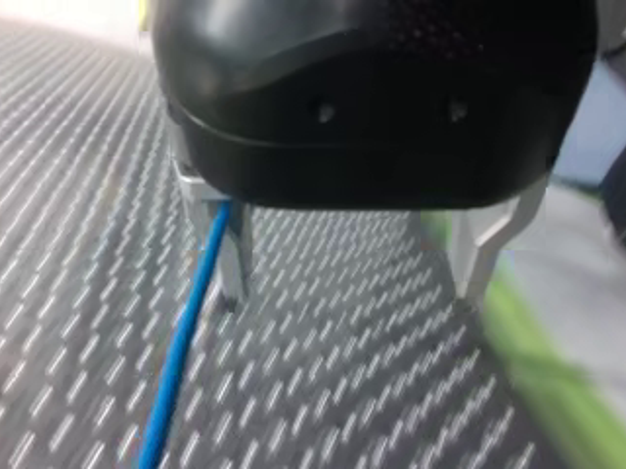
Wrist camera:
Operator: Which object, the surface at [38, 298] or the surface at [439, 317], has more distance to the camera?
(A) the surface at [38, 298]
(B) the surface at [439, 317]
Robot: B
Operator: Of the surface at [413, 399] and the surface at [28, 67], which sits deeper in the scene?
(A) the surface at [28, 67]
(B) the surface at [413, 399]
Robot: A
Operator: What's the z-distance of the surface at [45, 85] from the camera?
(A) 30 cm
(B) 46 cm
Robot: B
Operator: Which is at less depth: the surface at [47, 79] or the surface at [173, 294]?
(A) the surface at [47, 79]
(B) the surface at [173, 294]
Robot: B
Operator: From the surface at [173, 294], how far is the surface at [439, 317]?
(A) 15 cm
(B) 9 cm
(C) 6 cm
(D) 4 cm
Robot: A
